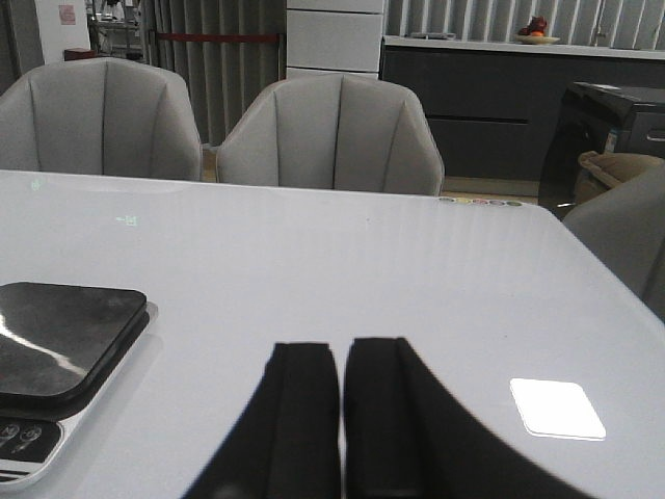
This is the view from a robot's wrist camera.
[request] Range to pixel column 346, row 102 in millimeters?
[reply] 1158
[request] What is the depth separation between pixel column 401, row 385 and pixel column 162, row 175, the farther of the two in millimeters?
[reply] 1027
[request] Is pixel column 313, row 476 more in the foreground than pixel column 169, row 448?
[reply] yep
[request] Depth estimate for pixel column 277, row 121, please. (Unit: millimeters)
[reply] 1137
[request] How far off is pixel column 72, row 131 from whoever took this picture in millimeters?
[reply] 1153
